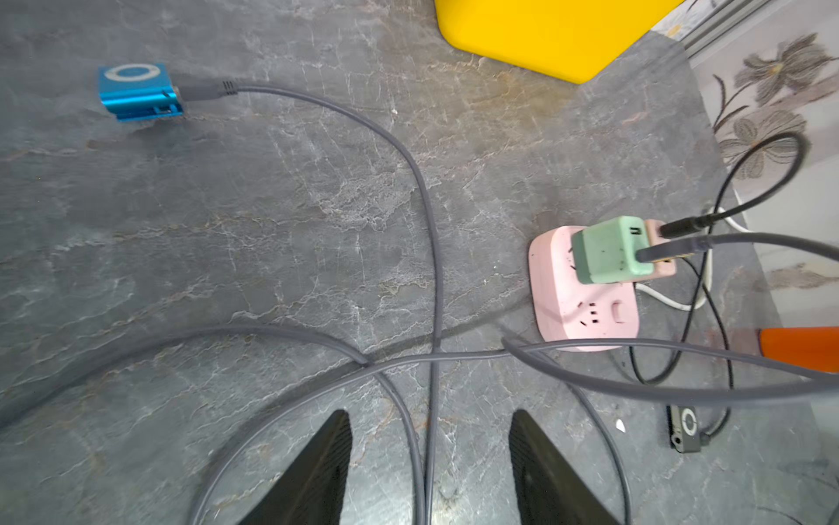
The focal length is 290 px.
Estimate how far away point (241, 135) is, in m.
0.183
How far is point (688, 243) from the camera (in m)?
0.186
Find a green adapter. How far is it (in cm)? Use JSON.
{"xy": [607, 243], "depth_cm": 21.8}
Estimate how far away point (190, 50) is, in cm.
18.1
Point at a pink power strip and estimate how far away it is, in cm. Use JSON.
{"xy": [581, 310], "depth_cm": 23.5}
